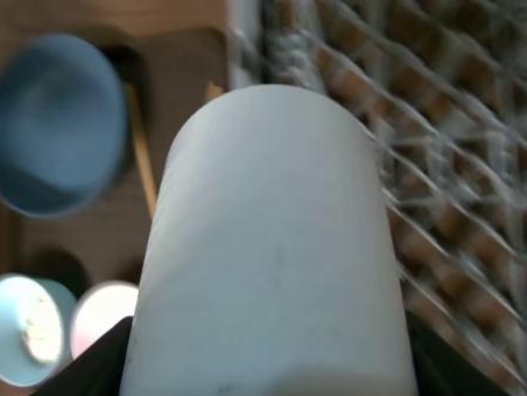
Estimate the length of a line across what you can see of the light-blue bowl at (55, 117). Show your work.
True size ~ 20.3 cm
Edges: (54, 35), (54, 216)
Size in the image = 216 - 35 = 181 px
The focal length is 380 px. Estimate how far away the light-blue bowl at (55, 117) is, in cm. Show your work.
Depth = focal length * true size / size in the image = 380 * 20.3 / 181 = 42.6 cm
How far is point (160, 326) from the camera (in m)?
0.07
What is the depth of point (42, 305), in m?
0.45
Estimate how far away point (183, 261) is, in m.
0.08
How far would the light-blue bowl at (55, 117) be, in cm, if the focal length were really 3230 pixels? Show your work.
Depth = focal length * true size / size in the image = 3230 * 20.3 / 181 = 362.3 cm
